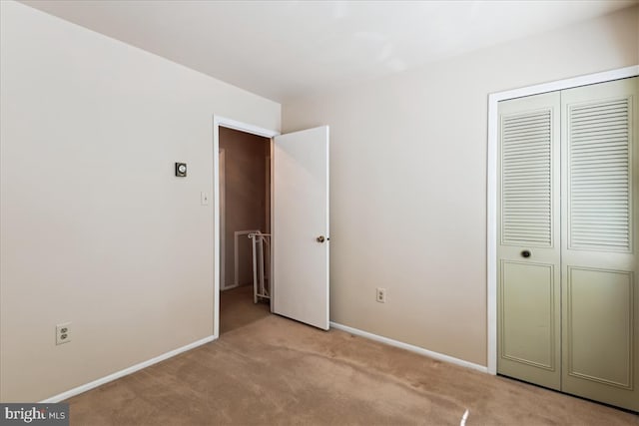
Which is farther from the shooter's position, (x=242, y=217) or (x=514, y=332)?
(x=242, y=217)

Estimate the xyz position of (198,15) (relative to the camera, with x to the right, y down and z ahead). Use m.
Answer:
(-0.74, -1.20, 1.88)

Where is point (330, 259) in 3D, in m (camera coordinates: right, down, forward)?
(0.12, 0.48, 3.15)

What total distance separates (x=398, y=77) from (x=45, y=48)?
8.11 ft

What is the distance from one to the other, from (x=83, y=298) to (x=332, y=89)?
2670 mm

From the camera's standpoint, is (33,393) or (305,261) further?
(305,261)

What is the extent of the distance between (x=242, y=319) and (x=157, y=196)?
163cm

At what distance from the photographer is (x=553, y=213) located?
203 centimetres

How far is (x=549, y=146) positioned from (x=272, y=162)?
249 centimetres

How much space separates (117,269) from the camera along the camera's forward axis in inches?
85.7

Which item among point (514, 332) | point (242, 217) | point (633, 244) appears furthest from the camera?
point (242, 217)

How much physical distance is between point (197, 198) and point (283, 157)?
1040 millimetres

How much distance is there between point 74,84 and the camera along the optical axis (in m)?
1.98

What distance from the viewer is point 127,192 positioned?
223 cm

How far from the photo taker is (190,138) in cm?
261

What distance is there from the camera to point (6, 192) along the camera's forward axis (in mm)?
1724

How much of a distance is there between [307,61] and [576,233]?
88.8 inches

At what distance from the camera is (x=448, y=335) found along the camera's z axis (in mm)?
2438

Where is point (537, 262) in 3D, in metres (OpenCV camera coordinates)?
(1.47, 0.34, 2.09)

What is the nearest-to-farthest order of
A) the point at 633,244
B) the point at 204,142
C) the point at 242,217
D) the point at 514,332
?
1. the point at 633,244
2. the point at 514,332
3. the point at 204,142
4. the point at 242,217

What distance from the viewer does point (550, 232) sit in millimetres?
2045

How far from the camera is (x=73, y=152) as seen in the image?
6.48 ft

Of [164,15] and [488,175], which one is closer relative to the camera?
[164,15]
